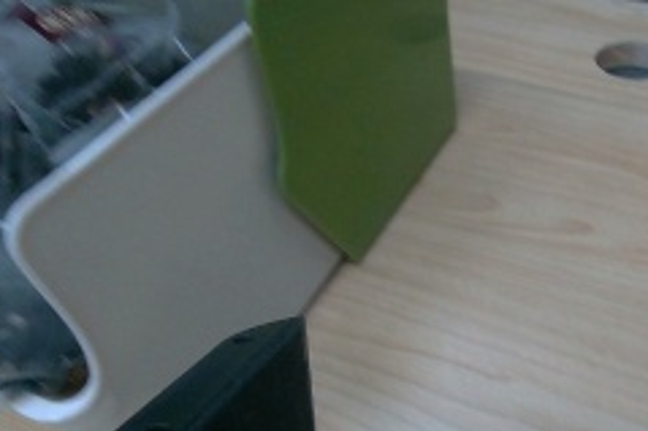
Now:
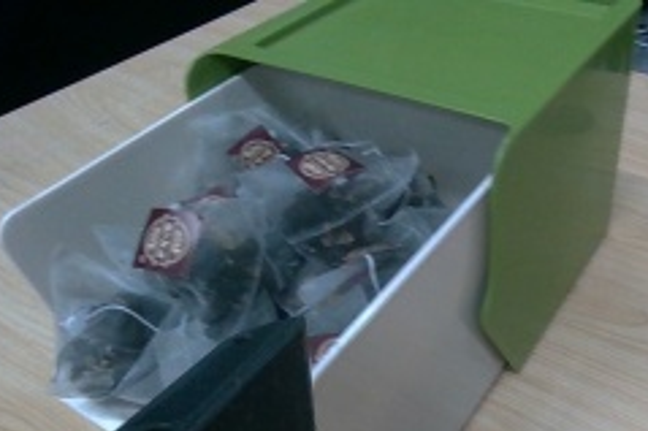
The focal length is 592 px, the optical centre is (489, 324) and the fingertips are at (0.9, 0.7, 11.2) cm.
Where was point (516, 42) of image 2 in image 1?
out of view
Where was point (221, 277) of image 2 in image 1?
out of view
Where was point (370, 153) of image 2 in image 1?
[127, 12]
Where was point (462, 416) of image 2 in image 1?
[291, 304]
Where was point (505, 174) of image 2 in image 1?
[267, 18]
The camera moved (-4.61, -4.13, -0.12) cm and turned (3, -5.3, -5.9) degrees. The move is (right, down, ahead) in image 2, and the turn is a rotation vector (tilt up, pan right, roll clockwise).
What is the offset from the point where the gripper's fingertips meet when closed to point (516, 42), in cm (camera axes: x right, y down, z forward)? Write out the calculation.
In image 1: out of view, so can't triangulate
Estimated depth: about 23.8 cm
Right of the camera: about 1.1 cm
Down from the camera: about -11.5 cm
From the fingertips = (right, down, depth) - fingertips = (1.1, -11.5, 23.8) - (0.9, 0.7, 11.2) = (0.2, -12.2, 12.6) cm
Between the fingers? no
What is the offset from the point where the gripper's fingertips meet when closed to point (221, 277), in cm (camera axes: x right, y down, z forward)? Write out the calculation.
In image 1: out of view, so can't triangulate
Estimated depth: about 19.3 cm
Right of the camera = (x - centre x) * depth / focal length = (221 - 489) * 19.3 / 592 = -8.7 cm
Down from the camera = (y - centre y) * depth / focal length = (277 - 324) * 19.3 / 592 = -1.5 cm
From the fingertips = (right, down, depth) - fingertips = (-8.7, -1.5, 19.3) - (0.9, 0.7, 11.2) = (-9.6, -2.2, 8.1) cm
Between the fingers? no
